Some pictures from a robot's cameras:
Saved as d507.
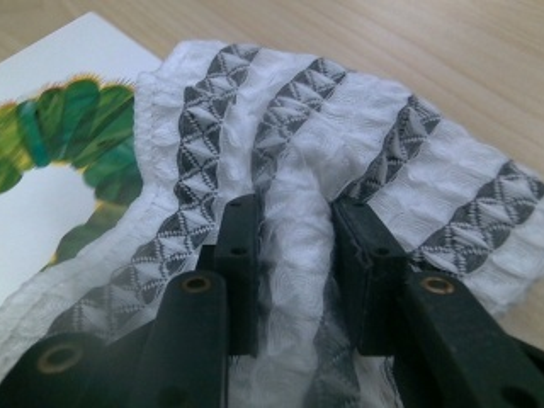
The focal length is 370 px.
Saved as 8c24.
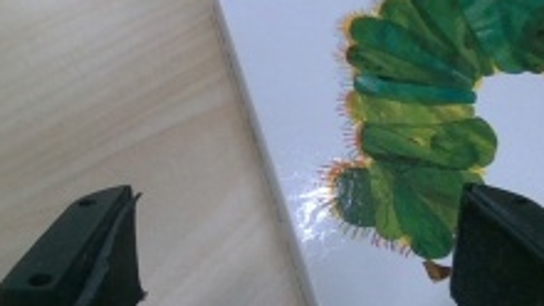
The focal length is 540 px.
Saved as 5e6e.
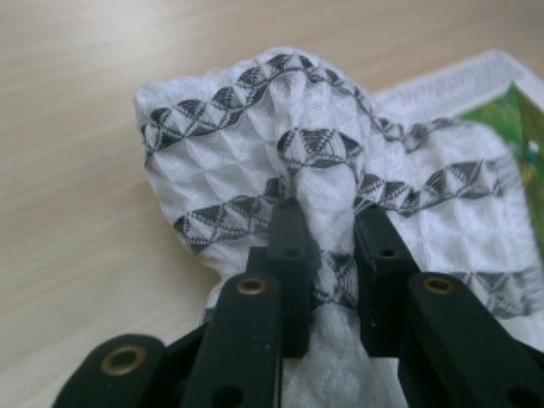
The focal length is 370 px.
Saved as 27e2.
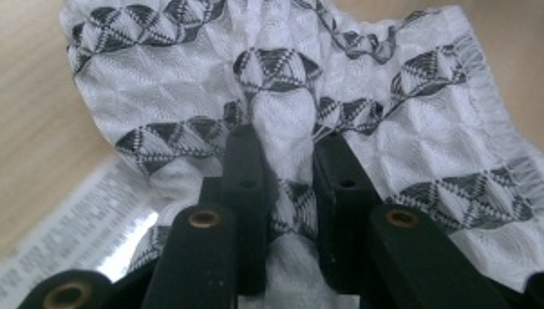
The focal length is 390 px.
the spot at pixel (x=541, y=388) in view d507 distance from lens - 1.8 inches.
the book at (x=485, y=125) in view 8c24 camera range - 6.7 inches.
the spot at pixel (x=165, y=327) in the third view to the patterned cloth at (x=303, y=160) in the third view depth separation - 1.6 inches.
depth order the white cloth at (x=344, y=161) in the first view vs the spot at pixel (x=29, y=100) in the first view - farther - The spot at pixel (x=29, y=100) in the first view.
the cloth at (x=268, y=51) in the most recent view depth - 3.4 inches.
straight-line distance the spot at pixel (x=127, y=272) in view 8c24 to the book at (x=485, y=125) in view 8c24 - 4.9 inches.
